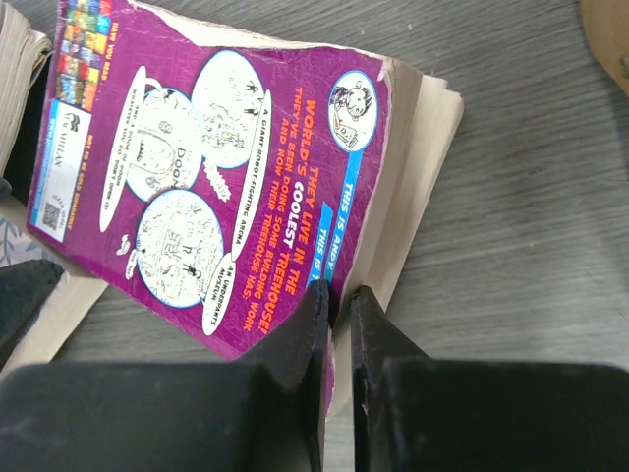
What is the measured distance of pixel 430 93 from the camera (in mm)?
149

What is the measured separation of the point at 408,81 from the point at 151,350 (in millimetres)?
188

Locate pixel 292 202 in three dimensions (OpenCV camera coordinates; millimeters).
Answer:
(-7, -12, 149)

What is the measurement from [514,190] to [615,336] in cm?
6.4

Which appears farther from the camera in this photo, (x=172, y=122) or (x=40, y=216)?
(x=40, y=216)

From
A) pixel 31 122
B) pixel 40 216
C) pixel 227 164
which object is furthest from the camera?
pixel 31 122

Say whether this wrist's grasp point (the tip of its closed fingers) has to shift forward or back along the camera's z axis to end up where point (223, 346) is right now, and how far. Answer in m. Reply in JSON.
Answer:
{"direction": "forward", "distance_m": 0.021}

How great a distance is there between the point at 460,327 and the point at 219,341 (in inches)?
3.77

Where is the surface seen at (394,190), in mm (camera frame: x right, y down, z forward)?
(29, -16, 151)

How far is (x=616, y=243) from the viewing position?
5.61 inches

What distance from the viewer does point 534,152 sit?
15.4 centimetres

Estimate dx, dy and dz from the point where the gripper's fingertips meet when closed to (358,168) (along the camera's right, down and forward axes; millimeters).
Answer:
(5, -41, -15)

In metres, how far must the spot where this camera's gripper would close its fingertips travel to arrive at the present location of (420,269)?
0.042

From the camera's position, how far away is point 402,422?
3.7 centimetres

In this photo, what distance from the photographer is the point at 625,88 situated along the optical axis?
115 millimetres

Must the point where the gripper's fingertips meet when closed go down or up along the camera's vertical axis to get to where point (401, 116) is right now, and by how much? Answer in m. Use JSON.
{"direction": "up", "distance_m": 0.057}

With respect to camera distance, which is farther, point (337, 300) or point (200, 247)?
point (200, 247)

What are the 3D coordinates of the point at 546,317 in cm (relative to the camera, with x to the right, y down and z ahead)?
(8.7, 3.1, 15.2)

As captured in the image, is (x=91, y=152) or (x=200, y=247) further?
(x=91, y=152)

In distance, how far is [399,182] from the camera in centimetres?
15.1

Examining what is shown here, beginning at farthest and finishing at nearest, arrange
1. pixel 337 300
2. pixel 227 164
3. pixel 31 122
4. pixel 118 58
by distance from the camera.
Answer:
pixel 31 122 → pixel 118 58 → pixel 227 164 → pixel 337 300

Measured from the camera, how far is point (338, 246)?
0.459 ft

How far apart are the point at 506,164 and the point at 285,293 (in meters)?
0.097

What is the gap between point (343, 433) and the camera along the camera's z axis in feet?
0.614

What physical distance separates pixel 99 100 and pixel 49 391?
0.650ft

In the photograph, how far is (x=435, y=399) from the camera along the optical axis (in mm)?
35

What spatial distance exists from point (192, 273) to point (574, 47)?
16.9 centimetres
